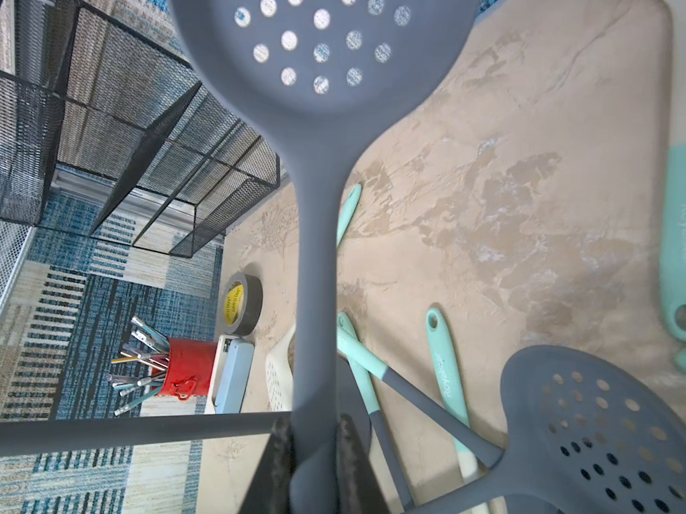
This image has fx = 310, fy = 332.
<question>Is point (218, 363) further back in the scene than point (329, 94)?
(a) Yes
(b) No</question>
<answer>(a)</answer>
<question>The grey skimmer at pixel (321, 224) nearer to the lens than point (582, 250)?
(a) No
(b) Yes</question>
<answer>(b)</answer>
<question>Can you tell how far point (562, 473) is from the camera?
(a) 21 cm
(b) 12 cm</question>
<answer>(a)</answer>
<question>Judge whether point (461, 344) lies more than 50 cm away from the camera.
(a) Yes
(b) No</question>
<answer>(b)</answer>
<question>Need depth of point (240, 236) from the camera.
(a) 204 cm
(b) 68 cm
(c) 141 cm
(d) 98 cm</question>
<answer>(b)</answer>
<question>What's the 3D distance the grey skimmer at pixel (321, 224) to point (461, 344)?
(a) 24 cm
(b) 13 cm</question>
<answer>(a)</answer>
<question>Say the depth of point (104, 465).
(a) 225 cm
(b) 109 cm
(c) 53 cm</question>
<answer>(c)</answer>
